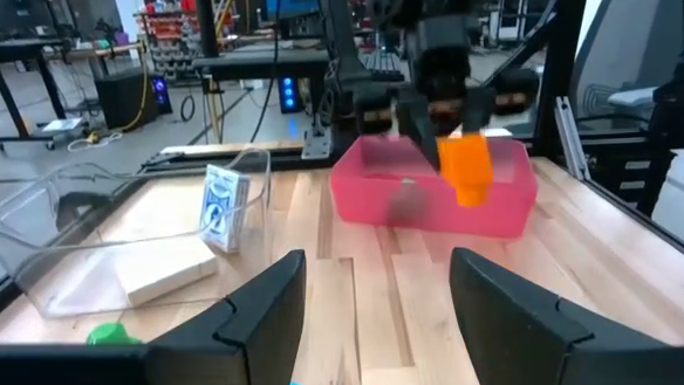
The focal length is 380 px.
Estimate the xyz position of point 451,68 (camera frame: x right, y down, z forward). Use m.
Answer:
(0.109, -0.124, 0.378)

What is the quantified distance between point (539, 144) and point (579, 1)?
0.231m

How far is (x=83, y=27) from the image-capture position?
4350 mm

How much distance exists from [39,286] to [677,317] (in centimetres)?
57.3

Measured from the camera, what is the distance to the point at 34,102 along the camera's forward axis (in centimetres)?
441.2

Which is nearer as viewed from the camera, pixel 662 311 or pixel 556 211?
pixel 662 311

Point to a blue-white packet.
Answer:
(221,206)

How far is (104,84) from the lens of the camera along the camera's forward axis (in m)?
3.863

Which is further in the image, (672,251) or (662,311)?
(672,251)

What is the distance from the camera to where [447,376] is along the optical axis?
0.285 metres

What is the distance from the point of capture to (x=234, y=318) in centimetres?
6.6

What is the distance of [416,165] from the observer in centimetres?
62.6

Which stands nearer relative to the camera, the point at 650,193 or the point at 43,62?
the point at 650,193

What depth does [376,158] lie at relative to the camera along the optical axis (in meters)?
0.640

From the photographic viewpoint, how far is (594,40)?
1.728 metres

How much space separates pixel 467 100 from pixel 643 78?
5.860ft

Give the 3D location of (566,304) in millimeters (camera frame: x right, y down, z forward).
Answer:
(42, 21, 70)

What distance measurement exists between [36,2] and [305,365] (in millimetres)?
4971
